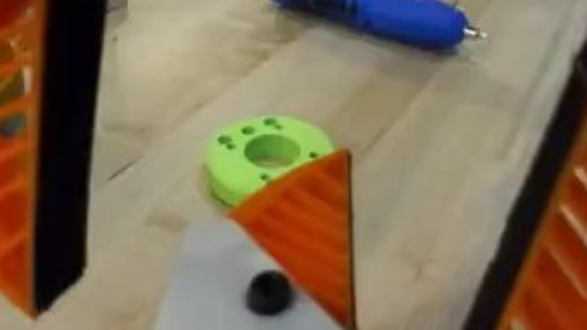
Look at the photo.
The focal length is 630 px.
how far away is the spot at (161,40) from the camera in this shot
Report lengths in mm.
585 mm.
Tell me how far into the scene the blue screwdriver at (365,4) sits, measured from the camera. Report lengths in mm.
585 mm.
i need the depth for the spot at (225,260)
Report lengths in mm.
123 mm.
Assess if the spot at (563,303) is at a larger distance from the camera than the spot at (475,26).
No.
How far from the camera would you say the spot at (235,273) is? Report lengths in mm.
121 mm.
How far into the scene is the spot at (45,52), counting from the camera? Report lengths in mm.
133 mm.
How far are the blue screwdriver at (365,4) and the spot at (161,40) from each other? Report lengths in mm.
191 mm.
